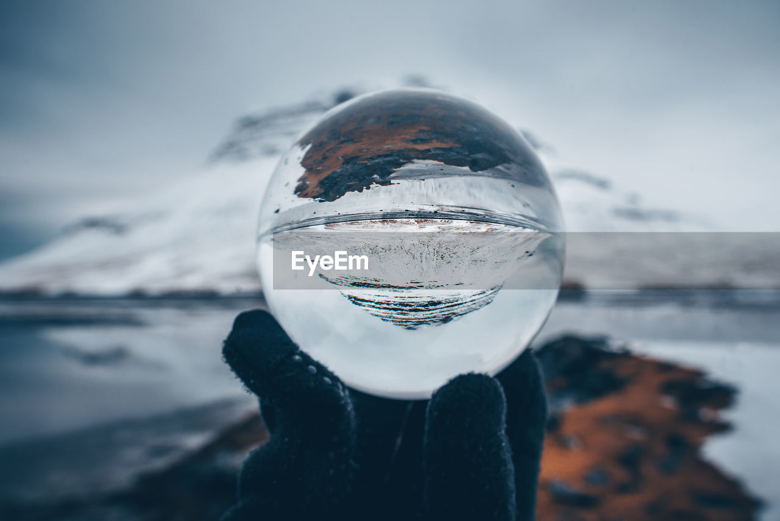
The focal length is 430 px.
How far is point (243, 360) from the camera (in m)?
0.128
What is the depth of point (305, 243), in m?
0.110
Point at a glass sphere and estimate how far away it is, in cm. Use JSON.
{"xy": [412, 239], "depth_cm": 11.1}
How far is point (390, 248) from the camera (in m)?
0.109
